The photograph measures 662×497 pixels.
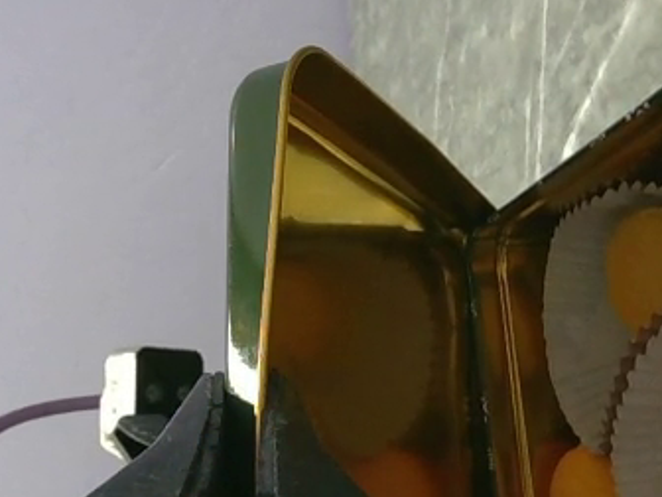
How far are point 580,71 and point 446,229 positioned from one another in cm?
10.6

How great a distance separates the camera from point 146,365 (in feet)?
1.126

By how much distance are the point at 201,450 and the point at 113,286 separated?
596mm

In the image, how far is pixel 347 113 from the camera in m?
0.173

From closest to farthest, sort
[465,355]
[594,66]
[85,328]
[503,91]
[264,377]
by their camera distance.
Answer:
[264,377] < [465,355] < [594,66] < [503,91] < [85,328]

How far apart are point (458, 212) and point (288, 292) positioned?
0.275 ft

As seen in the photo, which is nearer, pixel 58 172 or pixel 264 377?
pixel 264 377

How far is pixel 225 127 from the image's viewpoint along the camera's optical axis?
69.9 cm

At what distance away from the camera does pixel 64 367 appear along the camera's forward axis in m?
0.661

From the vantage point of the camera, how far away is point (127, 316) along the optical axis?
0.672m

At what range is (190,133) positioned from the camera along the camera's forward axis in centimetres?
69.4

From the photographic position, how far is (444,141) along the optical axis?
0.459 metres

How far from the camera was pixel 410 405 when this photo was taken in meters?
0.202

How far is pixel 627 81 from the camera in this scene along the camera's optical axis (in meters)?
0.268

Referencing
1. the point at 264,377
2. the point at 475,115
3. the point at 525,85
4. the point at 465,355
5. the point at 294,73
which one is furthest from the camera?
the point at 475,115

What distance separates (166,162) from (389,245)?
0.516 meters

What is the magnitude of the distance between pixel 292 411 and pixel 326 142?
0.248 ft

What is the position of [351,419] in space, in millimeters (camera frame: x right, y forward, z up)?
(5, 177, -39)

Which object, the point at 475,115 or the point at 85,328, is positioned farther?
the point at 85,328

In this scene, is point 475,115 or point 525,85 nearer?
point 525,85

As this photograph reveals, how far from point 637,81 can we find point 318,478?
0.213 metres

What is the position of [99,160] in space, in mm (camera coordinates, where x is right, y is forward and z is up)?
(-205, 680, 77)

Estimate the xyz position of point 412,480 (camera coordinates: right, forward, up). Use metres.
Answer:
(0.021, 0.197, -0.059)
